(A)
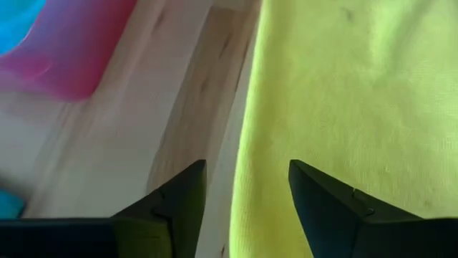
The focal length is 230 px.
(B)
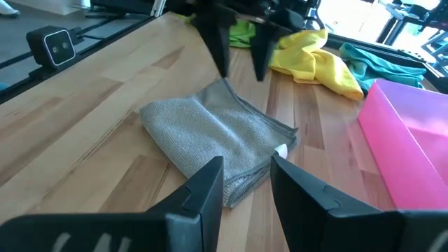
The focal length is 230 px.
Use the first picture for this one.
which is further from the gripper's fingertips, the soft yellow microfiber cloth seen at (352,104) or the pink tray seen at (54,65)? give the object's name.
the pink tray

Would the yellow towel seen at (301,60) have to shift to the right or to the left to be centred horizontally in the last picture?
left

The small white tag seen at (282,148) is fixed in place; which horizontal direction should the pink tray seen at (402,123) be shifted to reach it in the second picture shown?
left

